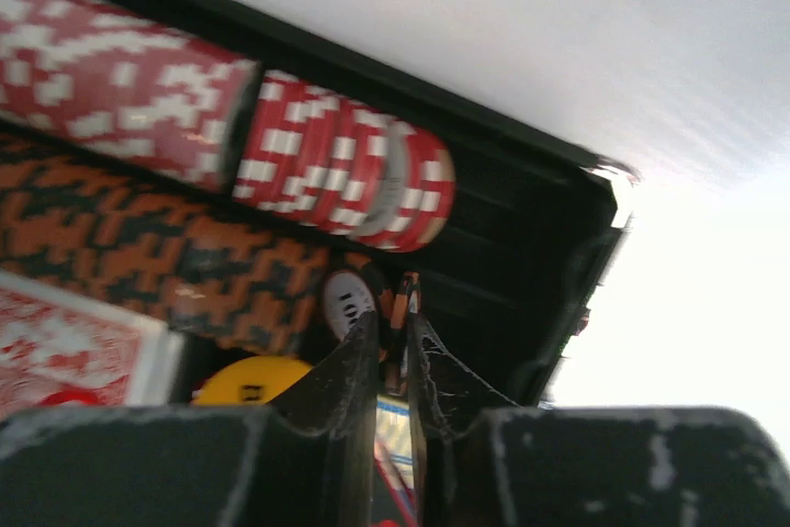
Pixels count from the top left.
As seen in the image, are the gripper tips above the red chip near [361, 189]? Nope
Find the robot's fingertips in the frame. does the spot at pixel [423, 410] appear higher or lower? Lower
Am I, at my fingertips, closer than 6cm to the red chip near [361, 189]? Yep
